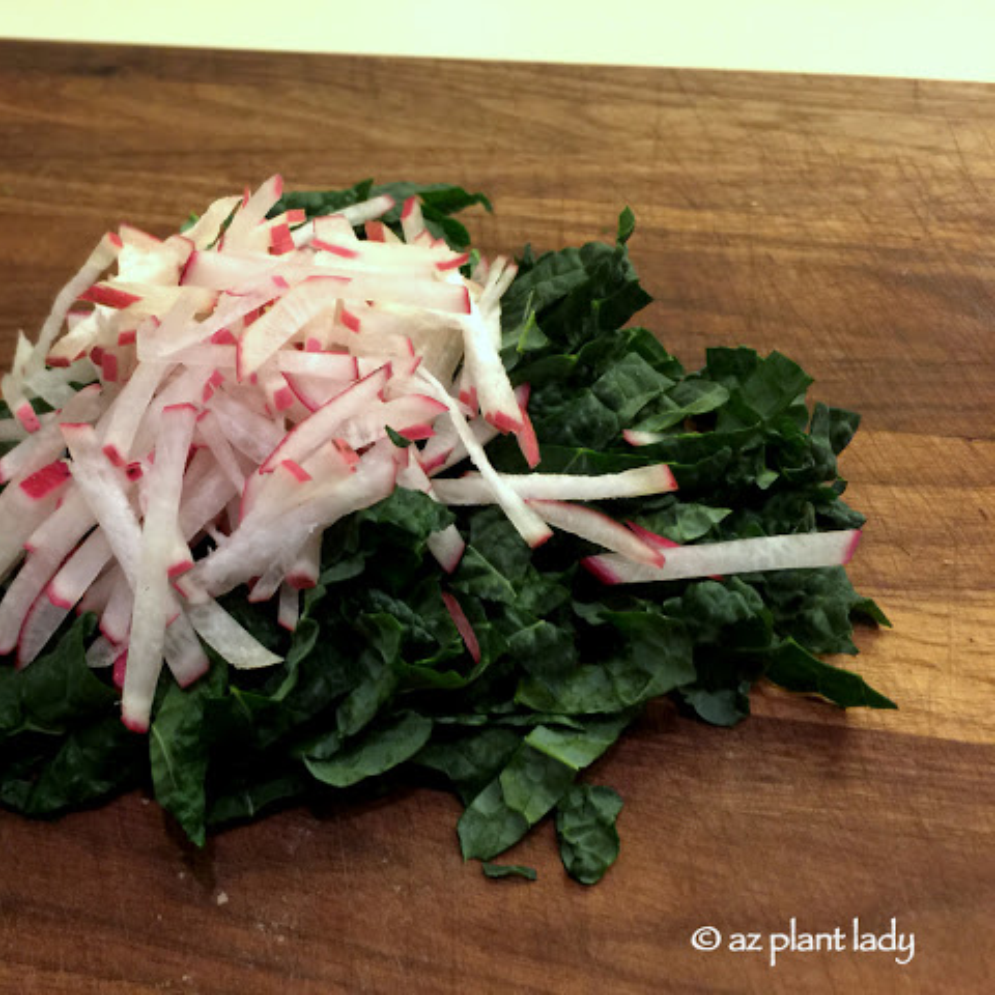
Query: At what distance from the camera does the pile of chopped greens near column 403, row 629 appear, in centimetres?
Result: 33.9
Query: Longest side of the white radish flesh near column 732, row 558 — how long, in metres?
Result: 0.051
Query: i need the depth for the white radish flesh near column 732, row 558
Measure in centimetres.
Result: 35.0
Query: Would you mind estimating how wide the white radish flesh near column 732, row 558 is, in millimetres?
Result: 6
